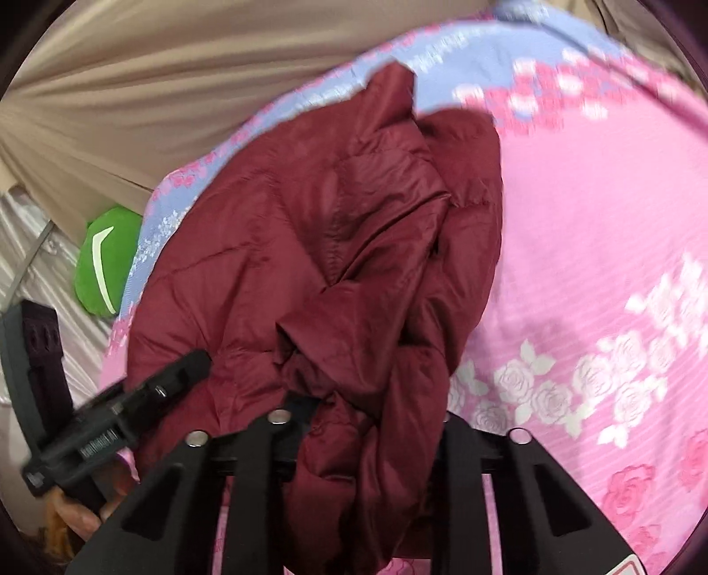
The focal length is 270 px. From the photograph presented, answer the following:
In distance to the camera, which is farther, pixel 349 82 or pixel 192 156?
pixel 192 156

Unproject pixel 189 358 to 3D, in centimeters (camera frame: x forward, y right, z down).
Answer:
(13.4, -9.5, 3.6)

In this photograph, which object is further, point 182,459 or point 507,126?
point 507,126

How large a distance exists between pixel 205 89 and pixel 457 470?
63.0 centimetres

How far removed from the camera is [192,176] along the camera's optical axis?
0.510 meters

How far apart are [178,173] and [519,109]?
0.700 meters

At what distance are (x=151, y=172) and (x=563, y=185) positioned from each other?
2.638 feet

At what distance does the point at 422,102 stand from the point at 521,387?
319 millimetres

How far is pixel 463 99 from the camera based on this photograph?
0.769ft

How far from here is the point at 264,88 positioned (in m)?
0.405

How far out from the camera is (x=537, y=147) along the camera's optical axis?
0.173 m

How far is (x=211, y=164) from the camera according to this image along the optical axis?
48.7 centimetres

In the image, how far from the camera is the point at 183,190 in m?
0.504

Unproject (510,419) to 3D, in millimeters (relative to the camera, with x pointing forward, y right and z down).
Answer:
(140, 100, 78)

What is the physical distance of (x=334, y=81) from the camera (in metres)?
0.370

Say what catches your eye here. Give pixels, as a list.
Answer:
- flowered sheet (597, 265)
- green cushion (105, 261)
- jacket (309, 265)

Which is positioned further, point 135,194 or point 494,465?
point 135,194

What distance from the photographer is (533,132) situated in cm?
17.7
